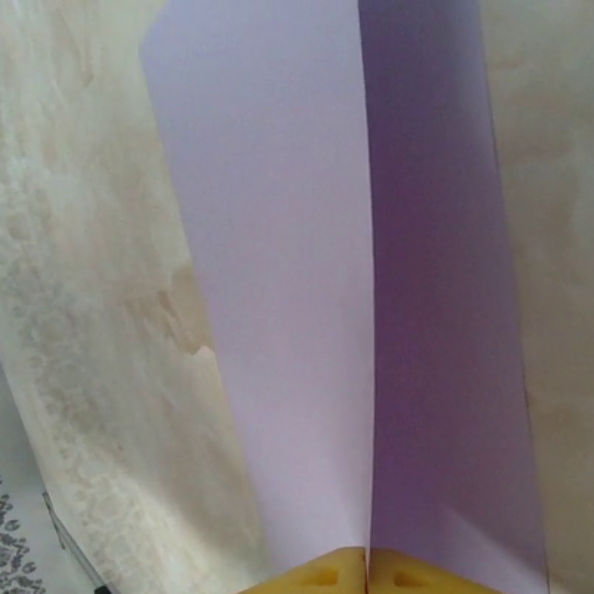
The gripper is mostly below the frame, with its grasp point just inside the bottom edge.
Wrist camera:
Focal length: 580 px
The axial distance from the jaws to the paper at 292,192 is 4.3 centimetres.
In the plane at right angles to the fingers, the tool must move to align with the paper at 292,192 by 1.3 centimetres to the left and 5.3 centimetres up.
